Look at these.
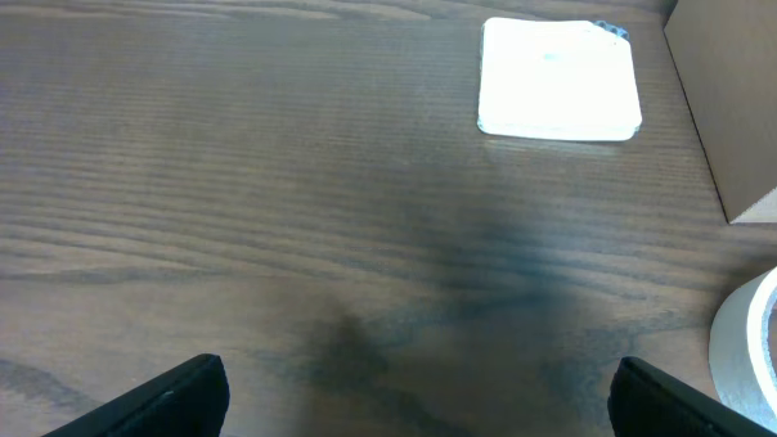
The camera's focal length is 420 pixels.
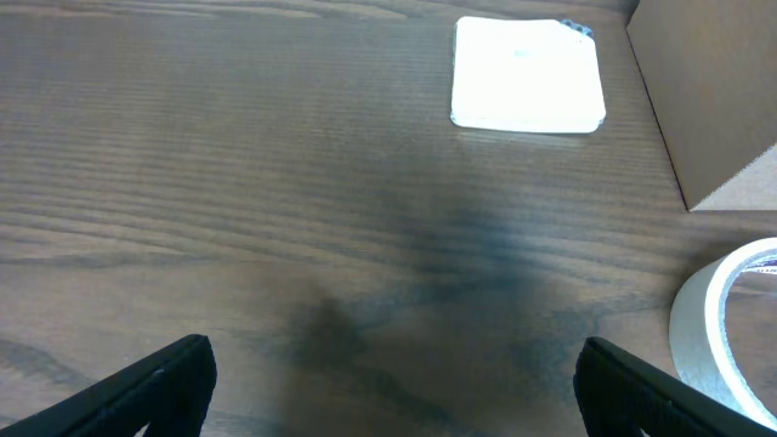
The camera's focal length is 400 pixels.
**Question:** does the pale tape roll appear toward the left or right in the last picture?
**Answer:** right

